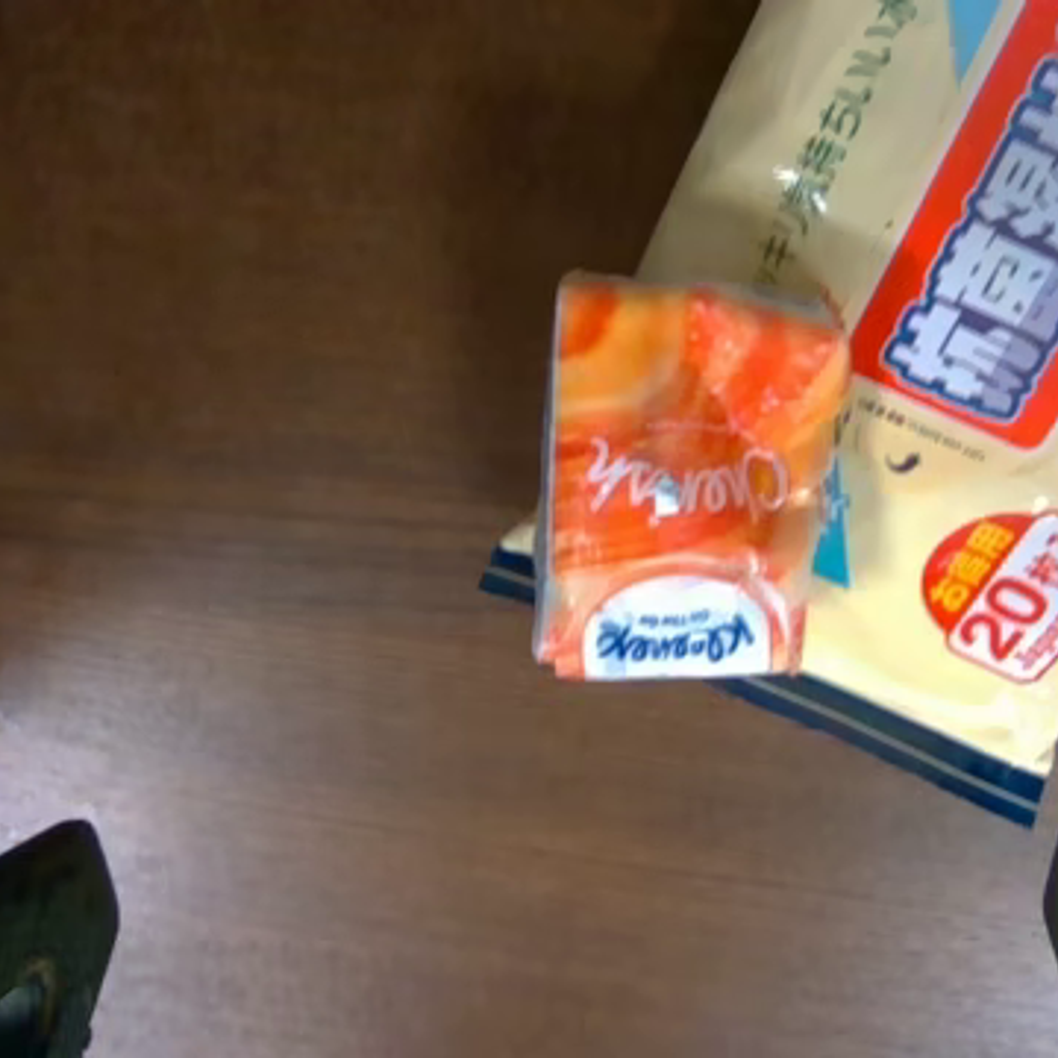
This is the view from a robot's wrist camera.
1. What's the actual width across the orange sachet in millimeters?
53
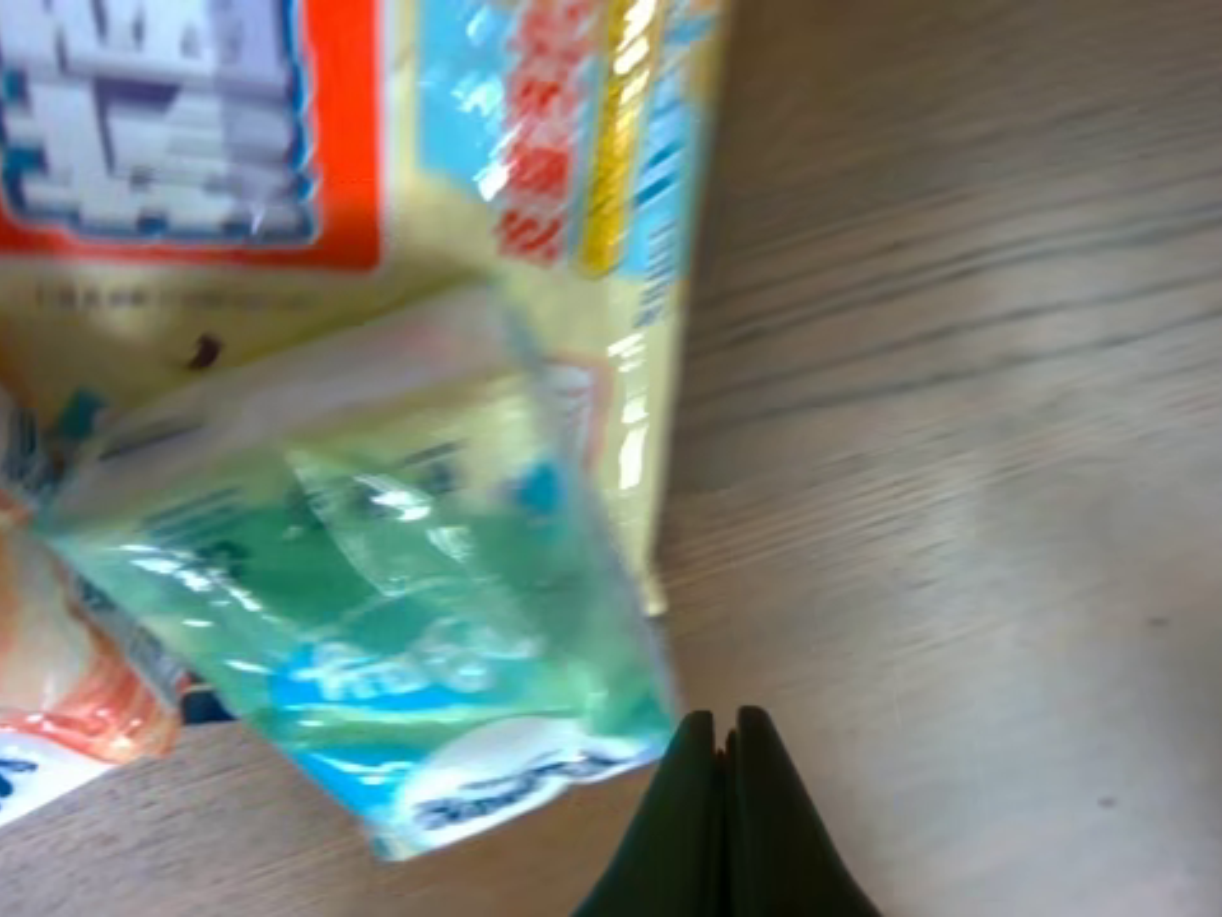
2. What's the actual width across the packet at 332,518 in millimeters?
49
